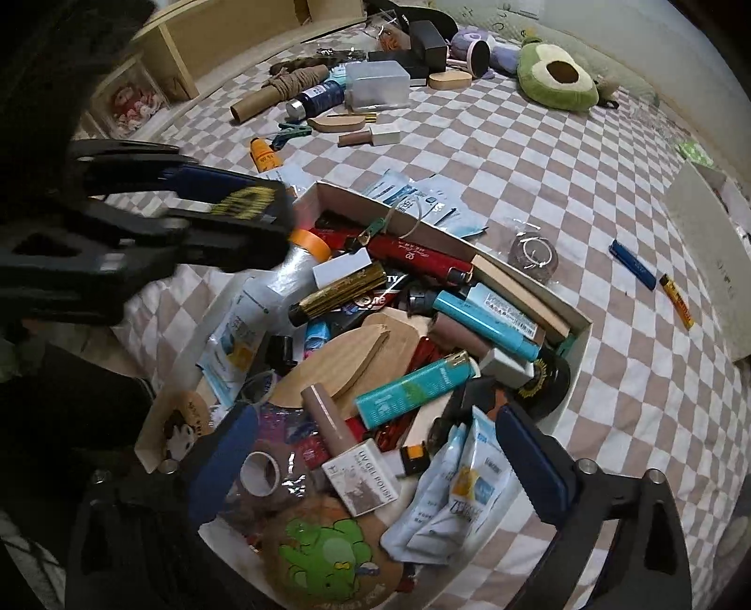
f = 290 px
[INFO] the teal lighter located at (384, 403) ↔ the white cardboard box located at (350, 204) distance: 17.4 cm
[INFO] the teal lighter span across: 2.1 cm
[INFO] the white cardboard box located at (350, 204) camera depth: 24.5 cm
